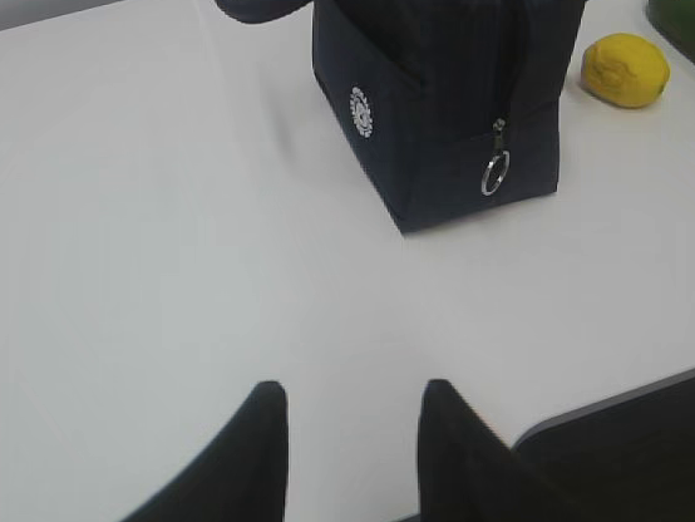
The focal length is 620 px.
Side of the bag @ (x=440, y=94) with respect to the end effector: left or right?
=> right
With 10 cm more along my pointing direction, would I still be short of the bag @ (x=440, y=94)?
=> yes
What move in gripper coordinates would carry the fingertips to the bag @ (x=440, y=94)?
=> 5.5 cm right, 3.4 cm up, 27.1 cm forward
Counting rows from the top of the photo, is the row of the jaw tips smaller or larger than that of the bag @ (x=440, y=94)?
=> larger
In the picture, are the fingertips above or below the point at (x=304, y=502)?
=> above
